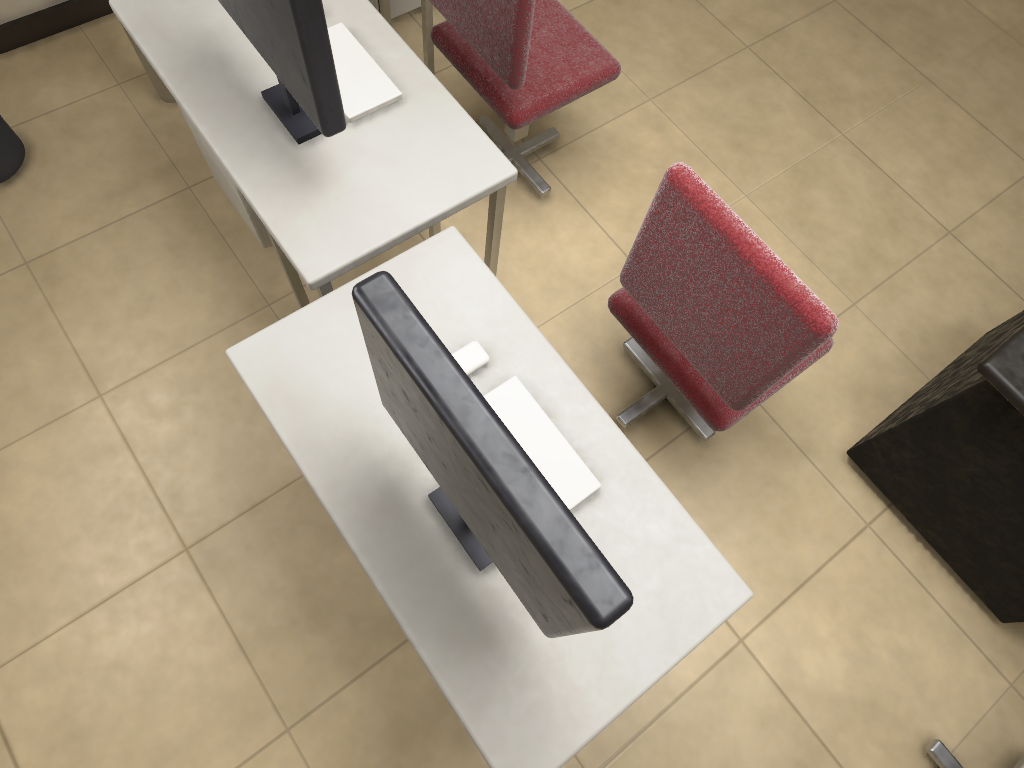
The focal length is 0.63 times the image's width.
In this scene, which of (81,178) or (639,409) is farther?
(81,178)

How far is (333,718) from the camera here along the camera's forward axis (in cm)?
183.1

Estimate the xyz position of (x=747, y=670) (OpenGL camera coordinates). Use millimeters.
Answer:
(706, -859, -1971)

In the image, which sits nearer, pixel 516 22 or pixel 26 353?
pixel 516 22

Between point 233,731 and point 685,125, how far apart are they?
8.909 ft

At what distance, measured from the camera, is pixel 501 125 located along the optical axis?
2.694 m

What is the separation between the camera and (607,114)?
276.5 centimetres

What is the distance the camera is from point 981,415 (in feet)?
5.546

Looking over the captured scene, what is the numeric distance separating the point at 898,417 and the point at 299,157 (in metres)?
1.918

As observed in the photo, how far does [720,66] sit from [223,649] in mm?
2983

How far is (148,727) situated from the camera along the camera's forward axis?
5.859 ft

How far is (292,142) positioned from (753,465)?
1.723 metres

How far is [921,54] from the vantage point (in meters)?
3.070

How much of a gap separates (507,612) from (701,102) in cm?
243.1

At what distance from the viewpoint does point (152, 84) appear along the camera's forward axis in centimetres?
262.2

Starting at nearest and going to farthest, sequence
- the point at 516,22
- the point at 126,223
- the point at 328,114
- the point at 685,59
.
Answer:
the point at 328,114
the point at 516,22
the point at 126,223
the point at 685,59

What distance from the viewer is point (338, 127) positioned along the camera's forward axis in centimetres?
143.0

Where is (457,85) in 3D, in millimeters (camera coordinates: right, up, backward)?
(-229, 1252, -2756)

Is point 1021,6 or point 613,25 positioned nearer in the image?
point 613,25

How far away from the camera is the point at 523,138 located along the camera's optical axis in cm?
267.7

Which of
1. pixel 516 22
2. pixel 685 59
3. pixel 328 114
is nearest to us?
pixel 328 114

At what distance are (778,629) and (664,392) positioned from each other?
816 millimetres

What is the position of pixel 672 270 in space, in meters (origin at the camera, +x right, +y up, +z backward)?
(0.356, 0.252, -1.458)
